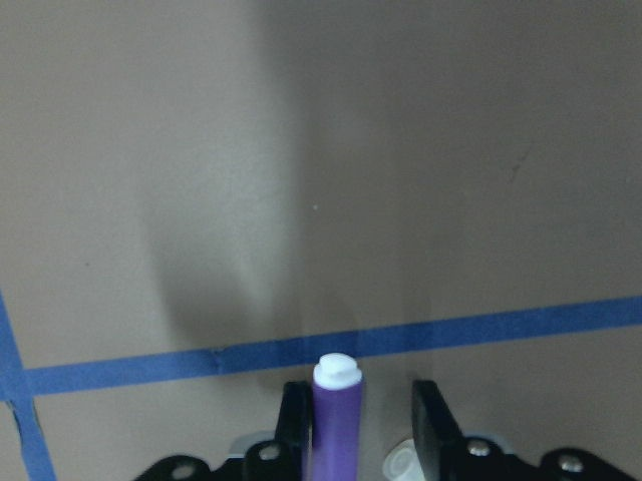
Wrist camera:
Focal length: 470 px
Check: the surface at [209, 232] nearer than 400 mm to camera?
yes
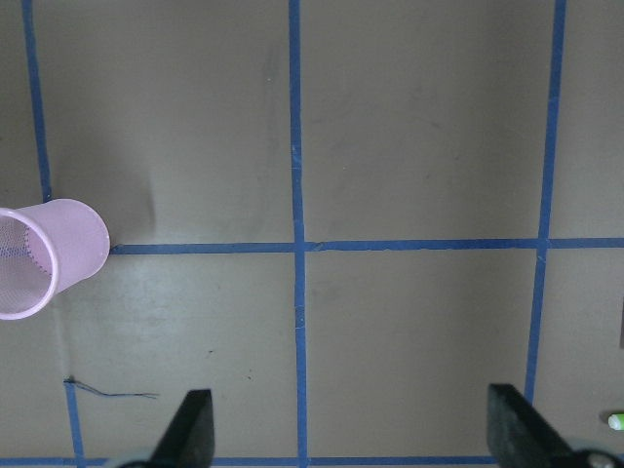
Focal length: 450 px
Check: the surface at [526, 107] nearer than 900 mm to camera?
yes
